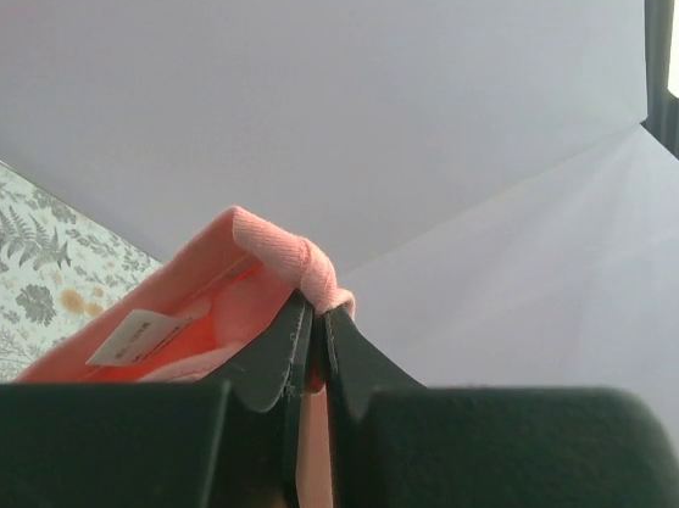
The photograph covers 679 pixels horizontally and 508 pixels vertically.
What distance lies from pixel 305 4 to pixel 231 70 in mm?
144

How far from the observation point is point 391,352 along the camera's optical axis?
3.336ft

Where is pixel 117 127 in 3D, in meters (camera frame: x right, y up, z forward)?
(-0.346, 0.198, 0.725)

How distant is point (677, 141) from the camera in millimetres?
3302

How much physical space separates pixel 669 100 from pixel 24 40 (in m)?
3.63

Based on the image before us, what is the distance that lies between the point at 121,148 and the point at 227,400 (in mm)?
813

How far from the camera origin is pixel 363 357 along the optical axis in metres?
0.09

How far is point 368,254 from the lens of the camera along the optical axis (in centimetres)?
112.5

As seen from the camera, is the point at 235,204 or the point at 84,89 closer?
the point at 84,89

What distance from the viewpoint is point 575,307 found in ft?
2.92

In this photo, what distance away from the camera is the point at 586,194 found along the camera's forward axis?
97.5cm

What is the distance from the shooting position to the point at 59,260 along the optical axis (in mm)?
704

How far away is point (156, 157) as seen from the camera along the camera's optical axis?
2.567 feet

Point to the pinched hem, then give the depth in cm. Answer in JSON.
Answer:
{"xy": [293, 254], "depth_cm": 14.9}

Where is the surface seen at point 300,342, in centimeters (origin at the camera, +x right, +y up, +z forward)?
(-0.8, -1.9, 10.3)

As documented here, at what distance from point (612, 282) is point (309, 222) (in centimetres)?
58.2

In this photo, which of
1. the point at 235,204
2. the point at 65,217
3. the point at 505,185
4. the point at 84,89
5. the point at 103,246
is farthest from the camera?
the point at 505,185

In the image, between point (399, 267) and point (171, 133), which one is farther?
point (399, 267)

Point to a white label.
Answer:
(134, 336)
